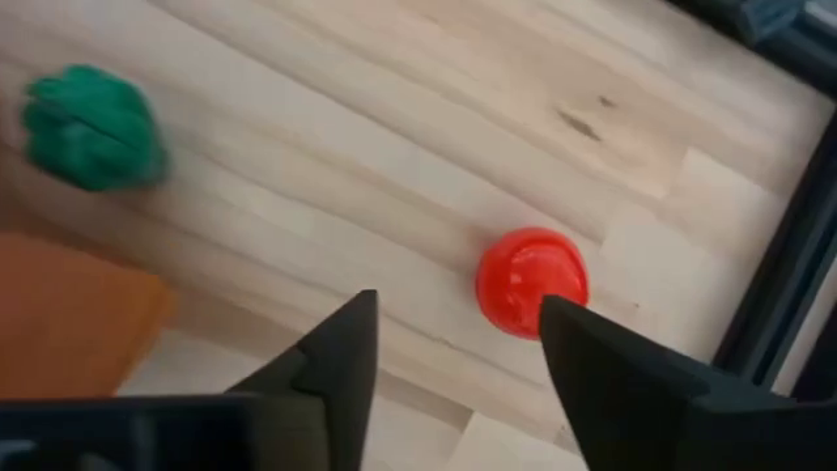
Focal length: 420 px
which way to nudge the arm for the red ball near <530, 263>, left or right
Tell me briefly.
Confirmed: right.
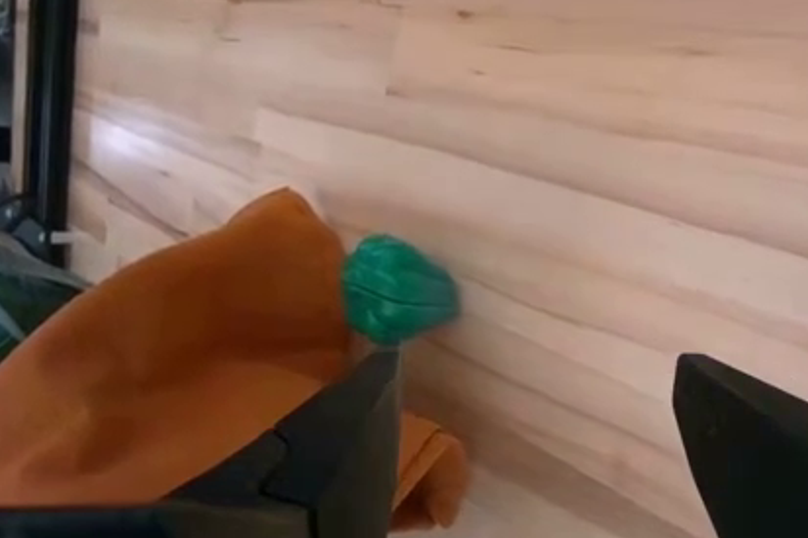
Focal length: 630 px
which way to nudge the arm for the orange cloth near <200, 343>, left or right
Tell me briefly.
Confirmed: left.
